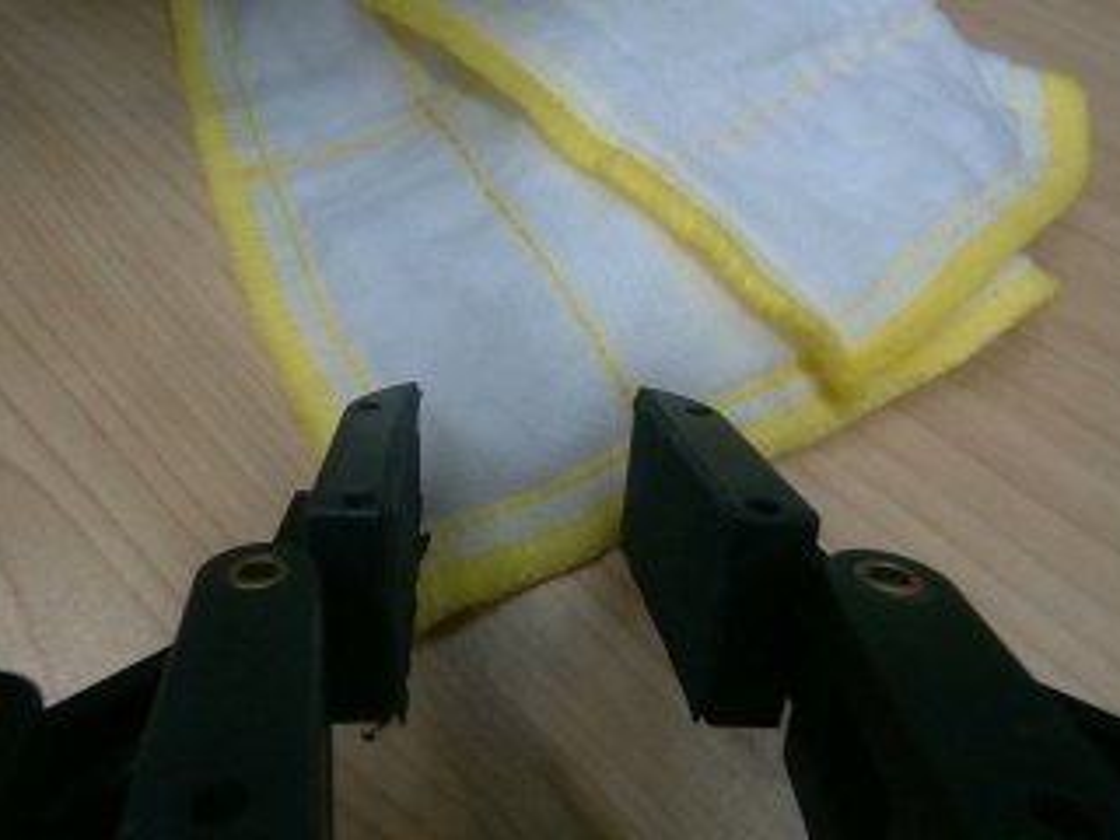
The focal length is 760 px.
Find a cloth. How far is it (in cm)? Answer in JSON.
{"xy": [572, 201], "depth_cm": 13.3}
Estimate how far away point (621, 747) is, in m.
0.097
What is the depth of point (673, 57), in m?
0.139
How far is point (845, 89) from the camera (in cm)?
13.5
